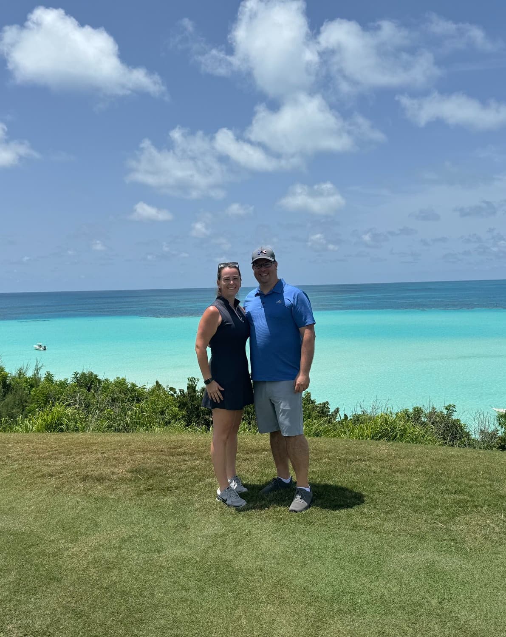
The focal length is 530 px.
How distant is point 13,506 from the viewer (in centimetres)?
461

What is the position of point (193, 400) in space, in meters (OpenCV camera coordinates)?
(-1.19, 1.64, 10.56)

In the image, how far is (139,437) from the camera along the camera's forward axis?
727cm

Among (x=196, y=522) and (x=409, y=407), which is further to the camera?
(x=409, y=407)

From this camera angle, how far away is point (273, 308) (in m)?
4.45

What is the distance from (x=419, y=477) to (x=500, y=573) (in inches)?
66.3

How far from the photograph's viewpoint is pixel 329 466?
556cm

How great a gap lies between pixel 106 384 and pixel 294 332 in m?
9.06

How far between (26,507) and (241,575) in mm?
2224

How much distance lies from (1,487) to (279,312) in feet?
10.6

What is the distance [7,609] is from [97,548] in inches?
32.4

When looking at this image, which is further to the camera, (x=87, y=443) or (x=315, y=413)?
(x=315, y=413)

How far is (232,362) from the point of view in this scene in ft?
14.8

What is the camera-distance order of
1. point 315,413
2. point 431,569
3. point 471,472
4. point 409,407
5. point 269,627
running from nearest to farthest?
point 269,627 → point 431,569 → point 471,472 → point 315,413 → point 409,407

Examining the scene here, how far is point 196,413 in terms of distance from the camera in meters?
10.5

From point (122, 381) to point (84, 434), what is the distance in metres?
4.69

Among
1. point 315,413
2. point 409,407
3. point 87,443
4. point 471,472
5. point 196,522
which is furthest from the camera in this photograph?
point 409,407

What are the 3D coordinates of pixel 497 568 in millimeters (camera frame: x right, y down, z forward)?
(1608, 1640, 3465)

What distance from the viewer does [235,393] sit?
4.50 meters

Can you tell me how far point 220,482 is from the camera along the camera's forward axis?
15.1 ft

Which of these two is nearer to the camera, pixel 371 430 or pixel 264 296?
pixel 264 296

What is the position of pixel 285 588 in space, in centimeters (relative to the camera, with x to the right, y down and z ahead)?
(20, 169, 329)

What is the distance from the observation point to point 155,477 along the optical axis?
5.20 meters
